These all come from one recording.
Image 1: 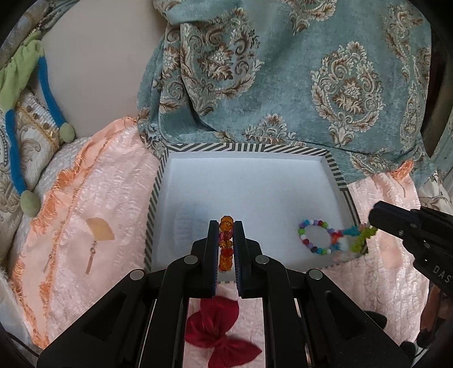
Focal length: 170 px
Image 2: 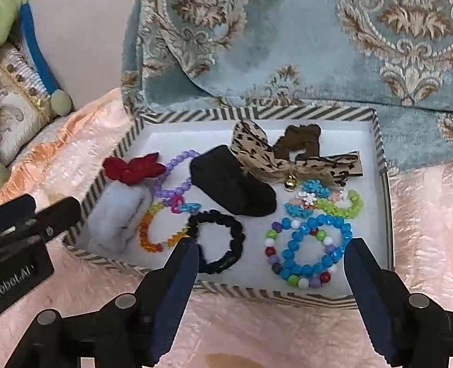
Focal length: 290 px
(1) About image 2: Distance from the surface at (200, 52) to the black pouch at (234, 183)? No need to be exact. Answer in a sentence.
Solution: The distance of the black pouch at (234, 183) from the surface at (200, 52) is about 0.25 metres.
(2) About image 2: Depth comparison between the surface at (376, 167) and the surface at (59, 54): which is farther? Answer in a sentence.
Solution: Of the surface at (376, 167) and the surface at (59, 54), the more distant from the viewpoint is the surface at (59, 54).
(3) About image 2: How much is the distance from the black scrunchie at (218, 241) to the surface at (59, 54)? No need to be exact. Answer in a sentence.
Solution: In the real scene, the black scrunchie at (218, 241) and the surface at (59, 54) are separated by 0.70 metres, point to point.
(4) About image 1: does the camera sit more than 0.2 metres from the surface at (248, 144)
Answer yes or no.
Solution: Yes
